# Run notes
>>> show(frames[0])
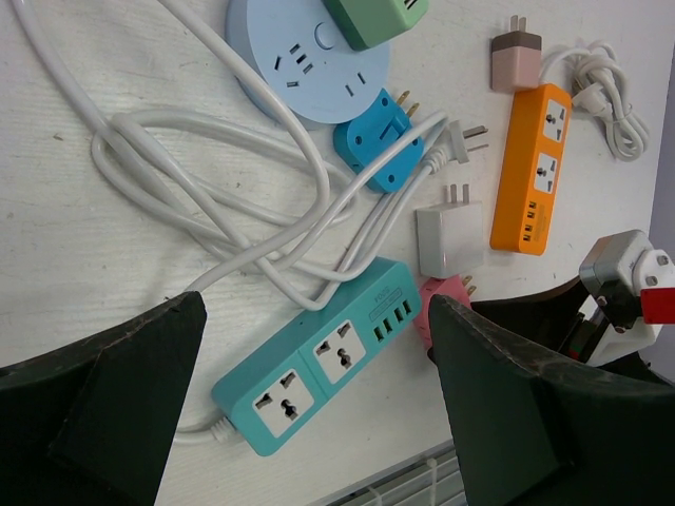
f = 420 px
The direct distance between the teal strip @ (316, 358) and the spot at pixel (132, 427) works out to 18 centimetres.
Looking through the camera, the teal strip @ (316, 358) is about 27 centimetres away.
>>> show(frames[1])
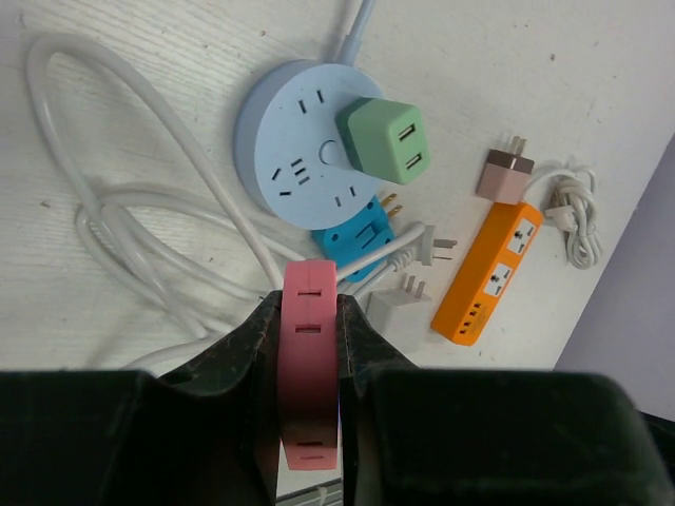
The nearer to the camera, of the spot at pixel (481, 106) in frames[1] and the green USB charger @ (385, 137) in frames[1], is the green USB charger @ (385, 137) in frames[1].
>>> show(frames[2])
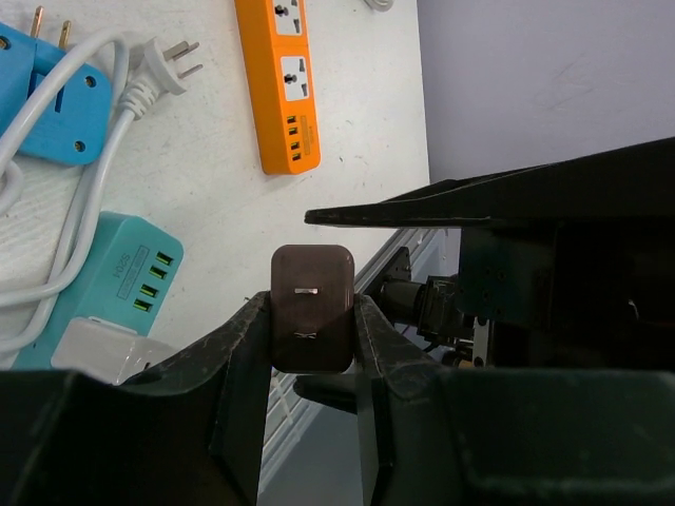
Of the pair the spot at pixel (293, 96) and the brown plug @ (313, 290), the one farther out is the spot at pixel (293, 96).
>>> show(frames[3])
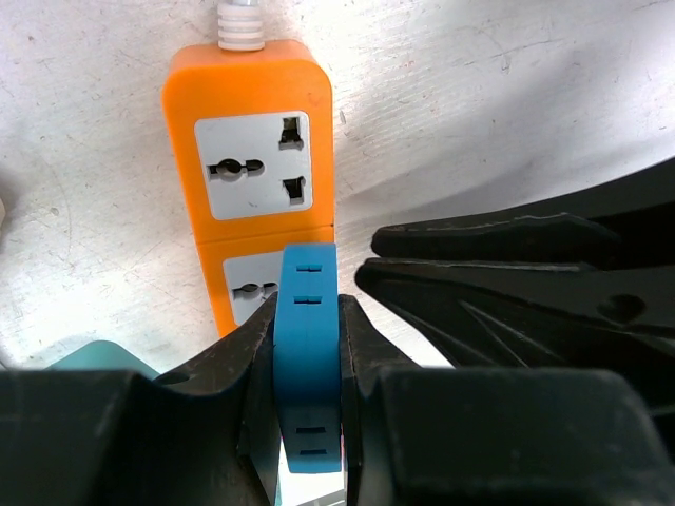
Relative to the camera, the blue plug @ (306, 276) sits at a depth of 12 centimetres.
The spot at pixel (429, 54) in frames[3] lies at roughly 15 centimetres from the camera.
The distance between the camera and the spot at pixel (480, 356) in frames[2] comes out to 19 centimetres.
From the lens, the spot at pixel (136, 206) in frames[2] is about 27 centimetres away.
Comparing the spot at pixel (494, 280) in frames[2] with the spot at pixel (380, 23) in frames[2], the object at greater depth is the spot at pixel (380, 23) in frames[2].
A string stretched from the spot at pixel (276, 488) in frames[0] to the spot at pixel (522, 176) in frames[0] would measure 34 centimetres.
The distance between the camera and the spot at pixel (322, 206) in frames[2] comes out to 46 centimetres.
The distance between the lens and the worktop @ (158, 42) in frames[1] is 20 centimetres.
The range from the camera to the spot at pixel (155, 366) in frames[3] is 21 centimetres.
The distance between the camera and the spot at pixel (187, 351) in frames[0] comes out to 14 centimetres.
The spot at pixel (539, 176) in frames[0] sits 39 centimetres from the camera.
